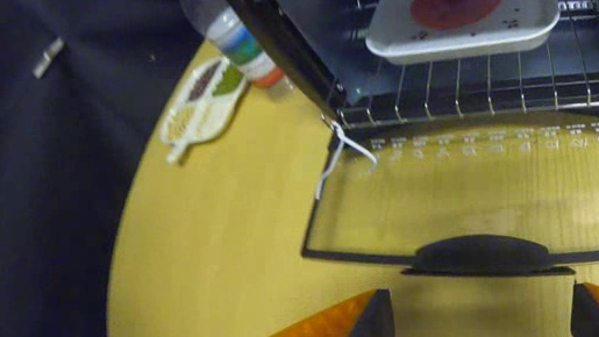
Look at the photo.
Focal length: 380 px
Is pixel (x=276, y=187) less than 30 in out from the lens? Answer: Yes
Is pixel (x=547, y=330) less than 3 in out from the lens? Answer: No
Is pixel (x=342, y=145) less than 30 in out from the lens? Answer: Yes
Is pixel (x=304, y=214) less than 6 in out from the lens? Answer: No
